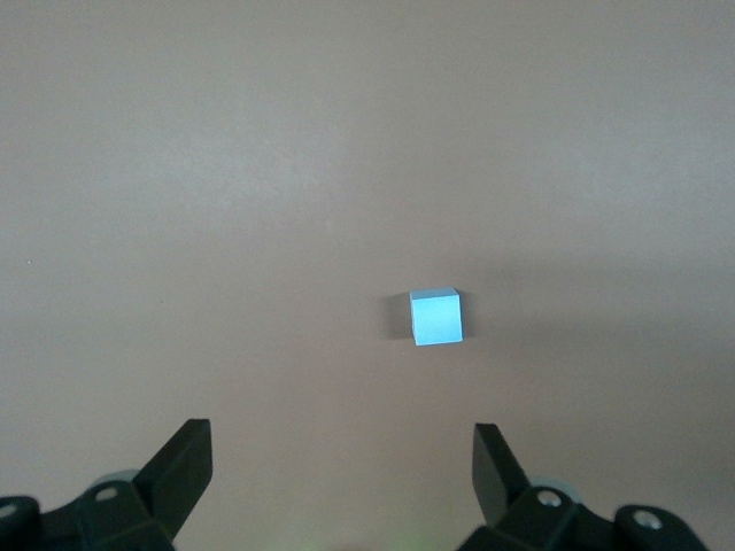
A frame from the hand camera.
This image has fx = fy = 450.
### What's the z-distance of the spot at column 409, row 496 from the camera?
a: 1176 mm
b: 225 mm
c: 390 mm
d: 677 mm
d: 677 mm

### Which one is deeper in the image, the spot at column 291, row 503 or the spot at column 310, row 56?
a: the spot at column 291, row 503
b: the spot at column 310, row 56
a: the spot at column 291, row 503

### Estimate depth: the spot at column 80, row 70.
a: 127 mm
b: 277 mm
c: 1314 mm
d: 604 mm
d: 604 mm

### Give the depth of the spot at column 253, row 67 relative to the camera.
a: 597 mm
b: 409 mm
a: 597 mm

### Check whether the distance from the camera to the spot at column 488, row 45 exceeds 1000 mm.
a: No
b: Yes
a: No

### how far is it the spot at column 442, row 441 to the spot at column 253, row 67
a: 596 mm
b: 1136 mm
a: 596 mm

